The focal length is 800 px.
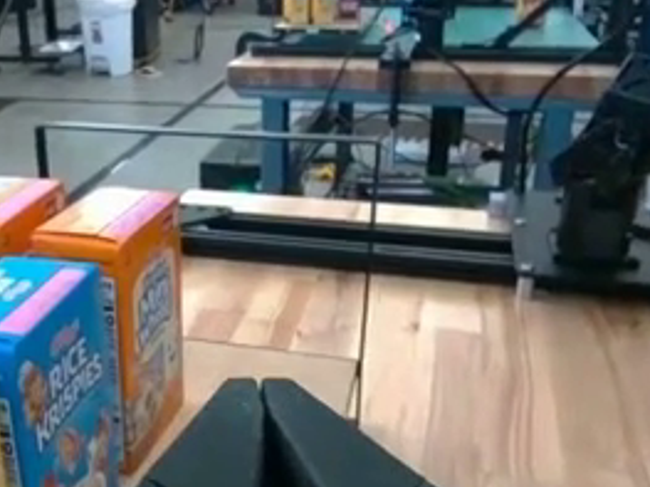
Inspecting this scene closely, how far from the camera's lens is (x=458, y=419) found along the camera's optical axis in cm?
51.9

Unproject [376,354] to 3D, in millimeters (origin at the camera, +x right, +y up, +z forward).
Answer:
(35, -81, 588)

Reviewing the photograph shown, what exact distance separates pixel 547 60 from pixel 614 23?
8.10 inches

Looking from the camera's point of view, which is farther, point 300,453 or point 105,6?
point 105,6

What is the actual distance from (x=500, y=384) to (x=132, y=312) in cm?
30.0

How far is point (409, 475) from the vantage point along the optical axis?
78mm

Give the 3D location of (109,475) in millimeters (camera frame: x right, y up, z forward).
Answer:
(-94, -102, 337)

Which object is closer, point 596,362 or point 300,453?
point 300,453

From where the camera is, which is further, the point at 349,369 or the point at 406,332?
the point at 406,332

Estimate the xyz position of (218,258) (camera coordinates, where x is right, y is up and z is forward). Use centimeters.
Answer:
(-10.1, -1.4, 74.1)

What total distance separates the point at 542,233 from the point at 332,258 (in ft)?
0.620

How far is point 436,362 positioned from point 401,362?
2.4 cm

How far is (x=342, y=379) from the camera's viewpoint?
1.543 ft

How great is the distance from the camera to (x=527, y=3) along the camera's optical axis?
2.099 meters

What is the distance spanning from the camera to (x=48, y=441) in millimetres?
273

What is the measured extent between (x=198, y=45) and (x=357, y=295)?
5745mm

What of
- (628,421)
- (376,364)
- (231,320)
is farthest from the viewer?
(231,320)

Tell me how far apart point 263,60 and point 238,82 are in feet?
0.302

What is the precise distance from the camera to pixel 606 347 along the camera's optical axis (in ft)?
2.018

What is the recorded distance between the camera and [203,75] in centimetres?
584.6

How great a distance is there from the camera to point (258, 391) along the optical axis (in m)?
0.099

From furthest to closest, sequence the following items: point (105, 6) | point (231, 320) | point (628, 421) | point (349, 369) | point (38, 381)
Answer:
1. point (105, 6)
2. point (231, 320)
3. point (628, 421)
4. point (349, 369)
5. point (38, 381)

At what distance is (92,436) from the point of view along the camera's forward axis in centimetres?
31.3
